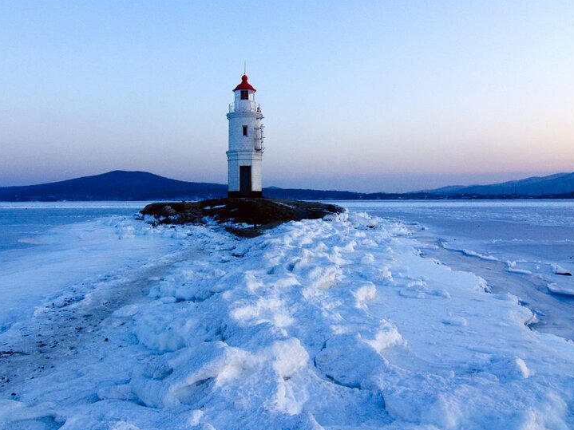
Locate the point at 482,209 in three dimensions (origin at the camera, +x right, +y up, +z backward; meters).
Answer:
(19.50, 0.60, -46.82)

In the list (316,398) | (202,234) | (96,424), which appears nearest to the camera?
(96,424)

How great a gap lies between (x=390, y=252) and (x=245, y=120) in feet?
54.7

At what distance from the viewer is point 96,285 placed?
729 cm

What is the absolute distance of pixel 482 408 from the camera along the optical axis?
295 cm

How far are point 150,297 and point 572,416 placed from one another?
510 centimetres

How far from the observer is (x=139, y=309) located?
5.76m

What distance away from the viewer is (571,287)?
7791 millimetres

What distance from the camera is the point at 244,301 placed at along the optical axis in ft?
16.0

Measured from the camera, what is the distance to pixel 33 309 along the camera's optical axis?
5.72 meters

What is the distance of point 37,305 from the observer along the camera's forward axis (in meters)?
5.89

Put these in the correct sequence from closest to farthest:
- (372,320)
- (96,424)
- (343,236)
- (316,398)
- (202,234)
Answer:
(96,424), (316,398), (372,320), (343,236), (202,234)

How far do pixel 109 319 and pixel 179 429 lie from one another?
3.19 metres

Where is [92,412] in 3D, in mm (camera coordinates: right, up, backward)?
(-1264, -1274, -2898)

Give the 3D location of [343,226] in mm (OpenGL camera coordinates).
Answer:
(2184, -464, -18001)

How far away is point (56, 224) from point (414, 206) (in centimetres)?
4814

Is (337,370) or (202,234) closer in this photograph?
(337,370)

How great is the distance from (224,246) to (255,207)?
8.01 m

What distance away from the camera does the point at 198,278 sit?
7153mm

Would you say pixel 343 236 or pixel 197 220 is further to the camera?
pixel 197 220

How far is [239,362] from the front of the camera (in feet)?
10.9

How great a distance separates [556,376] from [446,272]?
18.7ft

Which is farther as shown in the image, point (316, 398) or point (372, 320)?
point (372, 320)
